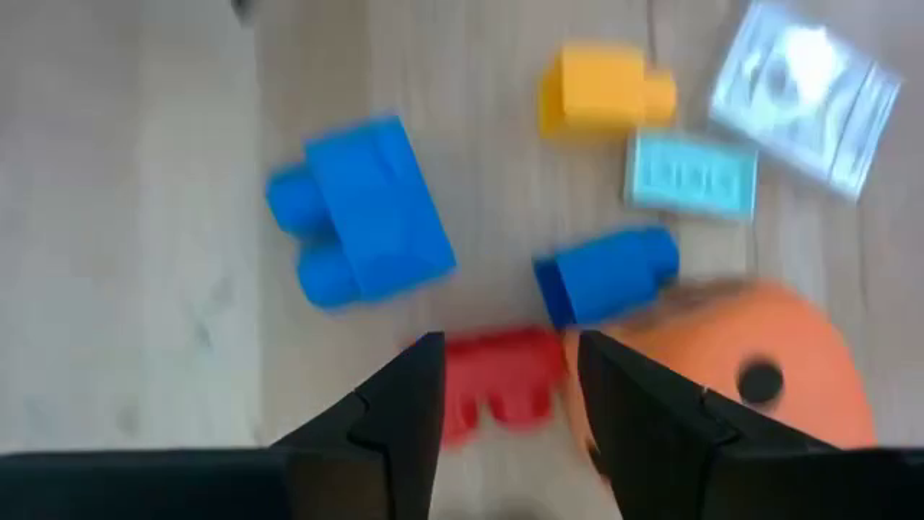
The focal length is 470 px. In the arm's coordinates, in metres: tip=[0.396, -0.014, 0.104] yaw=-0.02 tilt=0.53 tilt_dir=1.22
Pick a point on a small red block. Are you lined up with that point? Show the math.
Small red block: at (498, 379)
Spot straight below the gripper: (445, 340)
Gap right in the picture ≈ 0.017 m
Gap up in the picture ≈ -0.015 m
Picture right, in the arm's axes = (cos(yaw), sin(yaw)) = (cos(-0.02), sin(-0.02)) = (1.000, -0.020)
Picture up, in the arm's axes = (-sin(yaw), cos(yaw)) = (0.020, 1.000)
Move = gap right × picture right + gap up × picture up = 0.017 × (1.000, -0.020) + (-0.015) × (0.020, 1.000) = (0.017, -0.015) m
Target = tip + move = (0.396, -0.014) + (0.017, -0.015) = (0.413, -0.029) m
Length of the move = √(0.017² + (-0.015)²) = 0.023 m
Lined up (within 0.02 m)? 0.023 ≥ 0.02, so no
